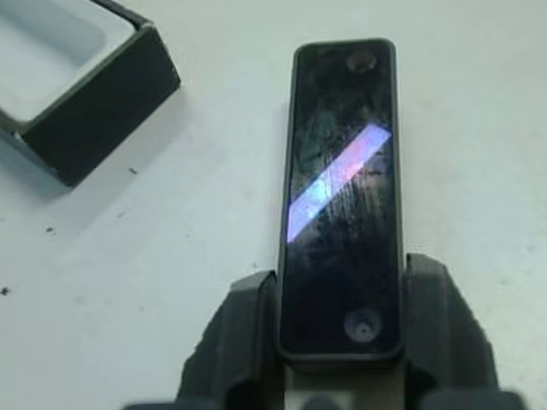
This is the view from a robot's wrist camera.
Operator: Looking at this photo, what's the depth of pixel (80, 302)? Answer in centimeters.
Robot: 12.6
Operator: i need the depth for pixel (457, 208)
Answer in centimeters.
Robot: 12.0
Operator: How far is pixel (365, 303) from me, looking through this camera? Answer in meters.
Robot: 0.093
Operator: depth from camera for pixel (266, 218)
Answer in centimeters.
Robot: 12.9
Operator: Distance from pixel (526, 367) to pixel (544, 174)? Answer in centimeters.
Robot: 5.4
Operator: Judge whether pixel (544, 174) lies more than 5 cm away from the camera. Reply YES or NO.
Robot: YES
